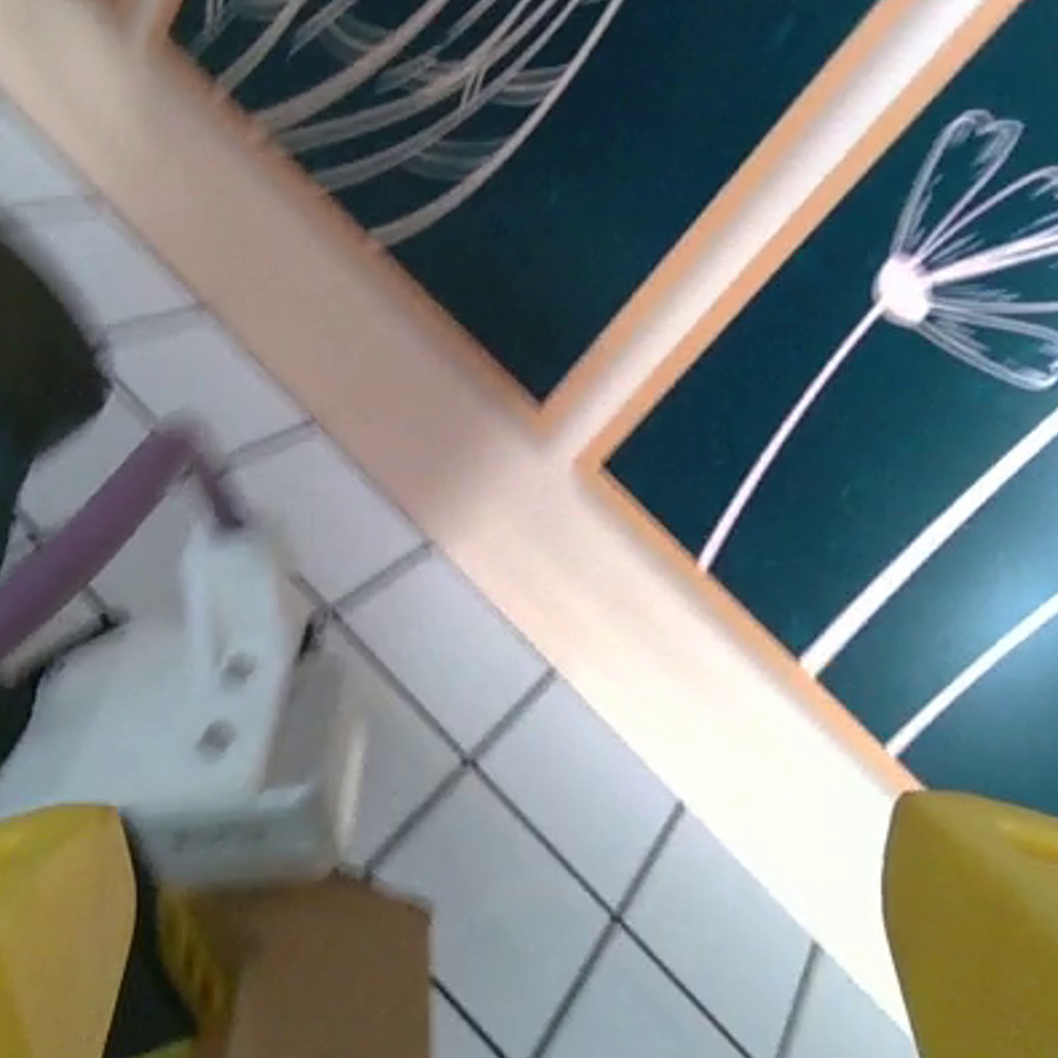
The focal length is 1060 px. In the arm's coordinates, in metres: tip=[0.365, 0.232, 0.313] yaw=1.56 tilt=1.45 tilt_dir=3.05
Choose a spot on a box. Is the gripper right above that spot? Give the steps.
Box: pixel (328, 989)
Where the gripper would land: below the picture
Error right in the picture ≈ 0.045 m
Error up in the picture ≈ 0.068 m
Picture right, in the arm's axes = (cos(yaw), sin(yaw)) = (cos(1.56), sin(1.56)) = (0.011, 1.000)
Picture up, in the arm's axes = (-sin(yaw), cos(yaw)) = (-1.000, 0.011)
Move = error right * picture right + error up * picture up = 0.045 * (0.011, 1.000) + 0.068 * (-1.000, 0.011) = (-0.068, 0.046) m
Goal = tip + move = (0.365, 0.232) + (-0.068, 0.046) = (0.297, 0.278) m
Length of the move = sqrt((-0.068)^2 + 0.046^2) = 0.082 m
Lined up (within 0.02 m)? 0.082 >= 0.02, so no
